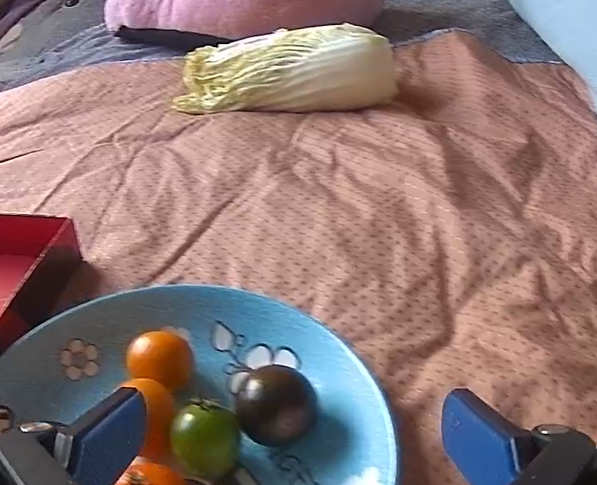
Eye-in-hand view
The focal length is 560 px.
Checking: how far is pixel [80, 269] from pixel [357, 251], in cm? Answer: roughly 17.8 cm
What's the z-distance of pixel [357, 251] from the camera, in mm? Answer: roughly 342 mm
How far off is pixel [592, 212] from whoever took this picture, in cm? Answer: roughly 36.6 cm
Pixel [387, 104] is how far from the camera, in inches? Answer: roughly 19.7 in
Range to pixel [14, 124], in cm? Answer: roughly 52.8 cm
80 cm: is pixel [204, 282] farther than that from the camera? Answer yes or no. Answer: no
